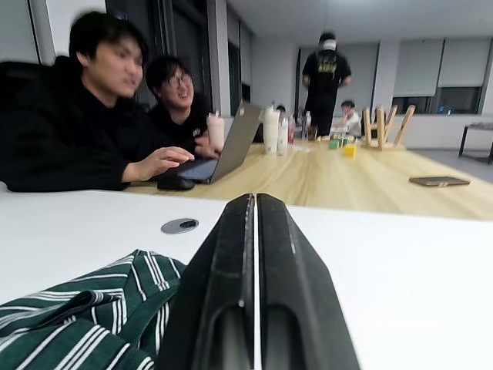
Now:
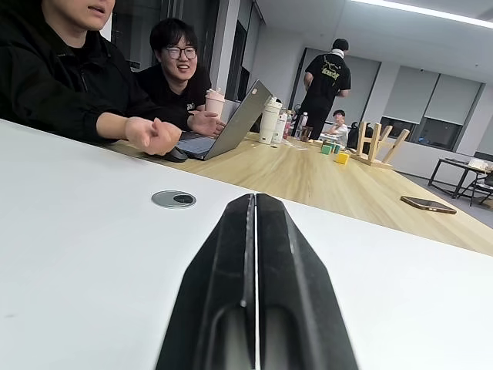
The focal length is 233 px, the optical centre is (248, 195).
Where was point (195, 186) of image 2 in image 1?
[199, 210]
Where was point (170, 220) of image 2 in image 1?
[177, 245]
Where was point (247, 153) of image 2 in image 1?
[253, 166]
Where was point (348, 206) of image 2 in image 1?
[350, 199]
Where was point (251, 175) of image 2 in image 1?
[255, 188]
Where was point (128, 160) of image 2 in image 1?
[141, 198]
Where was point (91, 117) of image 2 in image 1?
[106, 168]
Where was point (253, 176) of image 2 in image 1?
[256, 189]
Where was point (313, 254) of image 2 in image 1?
on the gripper
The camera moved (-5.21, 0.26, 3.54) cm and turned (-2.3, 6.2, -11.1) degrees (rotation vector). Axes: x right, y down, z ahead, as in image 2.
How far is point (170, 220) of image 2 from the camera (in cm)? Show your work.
In image 1: (177, 245)
Lens distortion: small
With the camera's turn undone = (177, 245) rotated by (2.3, -6.2, 11.1) degrees = (141, 220)
Parallax in x = 141 - 170 = -29 px
Pixels from centre = 141 - 248 = -107 px
Depth = (focal length · move right - pixels from centre · move ahead) / parallax = (233 · (-5.21) - (-107) · 3.54) / (-29) = (-1213.93 - (-378.78)) / (-29) = -835.15 / (-29) = 28.8 cm
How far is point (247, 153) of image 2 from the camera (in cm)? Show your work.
In image 1: (253, 166)
Lens distortion: small
With the camera's turn undone = (253, 166) rotated by (2.3, -6.2, 11.1) degrees = (234, 155)
Parallax in x = 234 - 247 = -13 px
Pixels from centre = 234 - 248 = -14 px
Depth = (focal length · move right - pixels from centre · move ahead) / parallax = (233 · (-5.21) - (-14) · 3.54) / (-13) = (-1213.93 - (-49.56)) / (-13) = -1164.37 / (-13) = 89.6 cm
